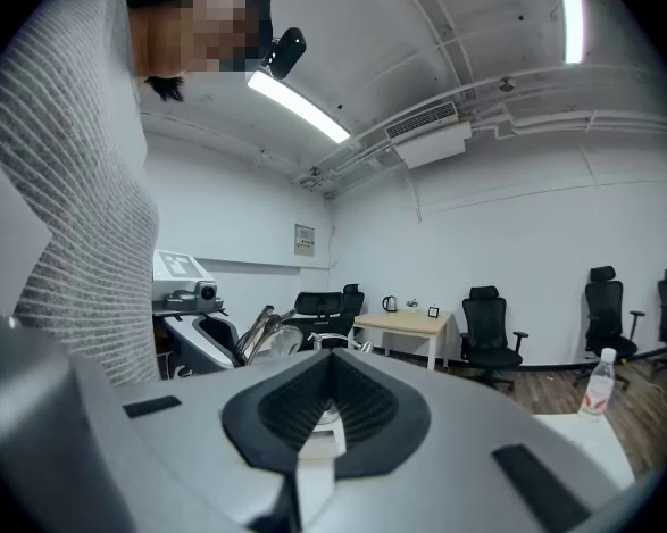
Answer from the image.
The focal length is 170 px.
[request] Range to the point at [238, 259]? Answer in a sentence.
[reply] It's about 2.26 metres away.
[request] At what distance from the camera does the point at [440, 344] appear? Tell me briefly.
[reply] Around 2.04 metres.
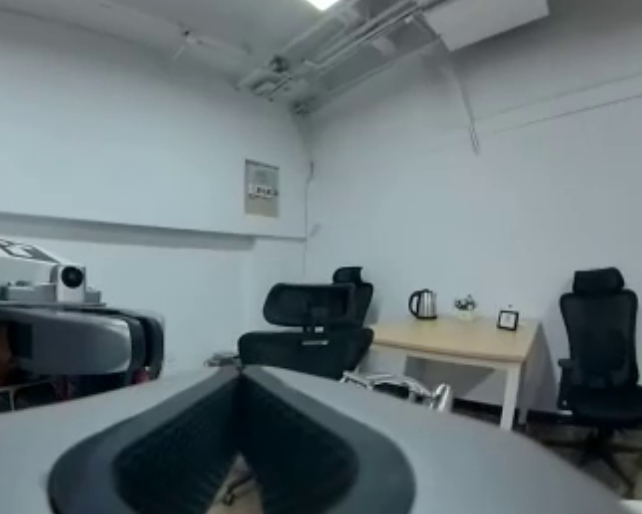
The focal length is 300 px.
[request] Range to the point at [92, 250]? Answer in a sentence.
[reply] It's about 1.80 metres away.
[request] At what distance from the camera does the point at [365, 333] appear? Tell me briefly.
[reply] Around 1.21 metres.
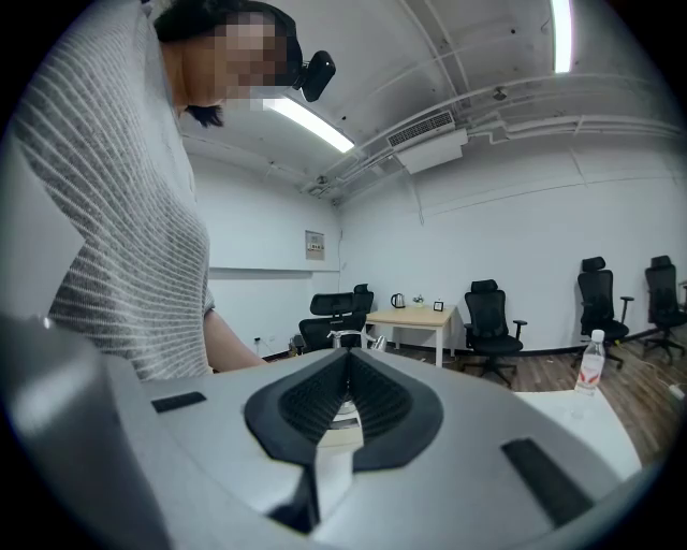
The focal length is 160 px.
[request] Range to the point at [239, 186]? Answer in a sentence.
[reply] It's about 2.10 metres away.
[request] At what distance from the camera does the point at [413, 192] appear? Tell me briefly.
[reply] Around 2.47 metres.
